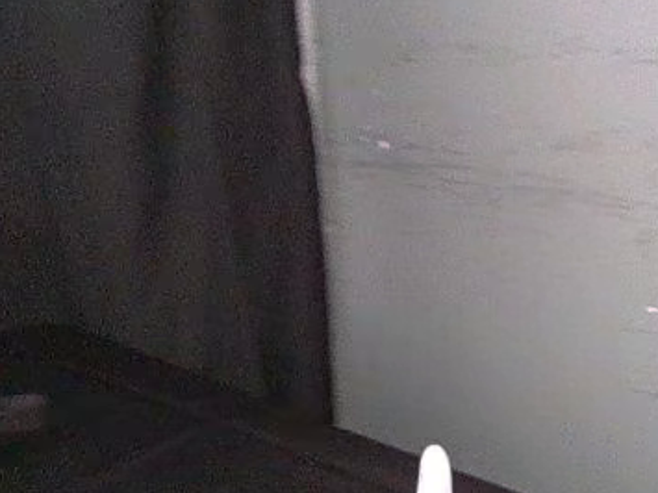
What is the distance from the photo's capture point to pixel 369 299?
0.919 m

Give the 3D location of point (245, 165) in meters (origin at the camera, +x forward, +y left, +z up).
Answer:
(0.880, 0.097, 0.095)

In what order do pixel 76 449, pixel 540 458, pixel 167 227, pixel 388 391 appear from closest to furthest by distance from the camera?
pixel 76 449 < pixel 540 458 < pixel 167 227 < pixel 388 391

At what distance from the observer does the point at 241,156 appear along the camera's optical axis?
0.877 m

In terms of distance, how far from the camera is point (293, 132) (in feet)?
2.853

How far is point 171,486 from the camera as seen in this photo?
1.708 feet

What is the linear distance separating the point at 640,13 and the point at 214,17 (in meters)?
0.450

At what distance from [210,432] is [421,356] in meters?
0.364

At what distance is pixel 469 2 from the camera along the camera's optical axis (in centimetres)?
74.3

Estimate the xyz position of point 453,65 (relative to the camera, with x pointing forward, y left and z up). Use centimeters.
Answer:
(77.2, -13.2, 19.1)

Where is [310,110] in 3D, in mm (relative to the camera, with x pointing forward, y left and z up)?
(881, 21, 162)

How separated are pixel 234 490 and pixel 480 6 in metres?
0.519

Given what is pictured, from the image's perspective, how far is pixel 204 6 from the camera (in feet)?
2.709

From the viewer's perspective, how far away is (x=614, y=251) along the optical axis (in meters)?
0.704

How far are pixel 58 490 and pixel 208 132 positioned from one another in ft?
1.503

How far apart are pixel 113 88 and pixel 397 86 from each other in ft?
1.011

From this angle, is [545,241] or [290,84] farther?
[290,84]

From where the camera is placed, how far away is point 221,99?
0.855 metres

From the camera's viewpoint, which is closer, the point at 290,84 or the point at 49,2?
the point at 49,2

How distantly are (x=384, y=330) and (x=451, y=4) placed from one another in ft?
1.292

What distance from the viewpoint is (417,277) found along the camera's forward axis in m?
0.864

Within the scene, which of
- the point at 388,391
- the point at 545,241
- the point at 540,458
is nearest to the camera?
the point at 545,241

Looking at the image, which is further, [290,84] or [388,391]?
[388,391]
